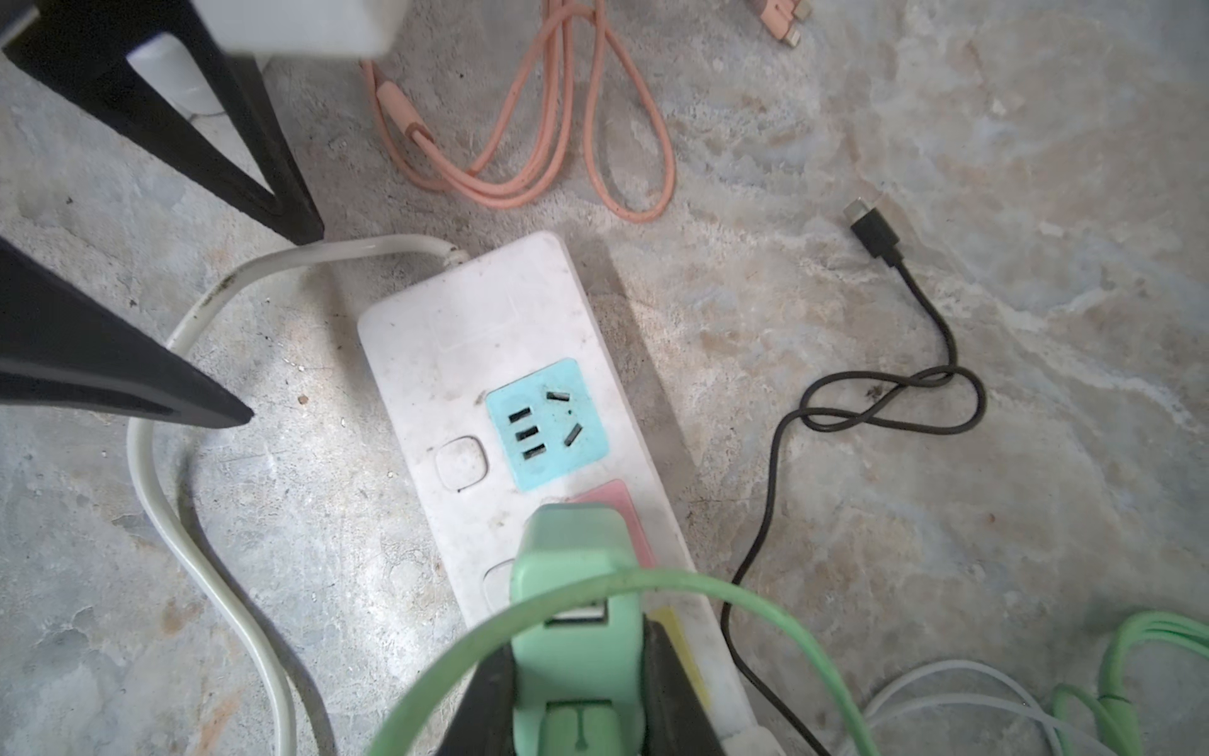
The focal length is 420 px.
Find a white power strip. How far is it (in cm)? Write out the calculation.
Pixel: (493, 321)
Edge pixels: (413, 480), (625, 396)
Size in the image = √((625 - 413)² + (480 - 396)²) = 228 px
True size ≈ 7.6 cm
Distance from the camera = focal length × true size / size in the image = 420 × 7.6 / 228 = 14.0 cm
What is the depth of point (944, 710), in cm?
16.8
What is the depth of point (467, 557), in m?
0.142
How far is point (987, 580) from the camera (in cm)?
17.1
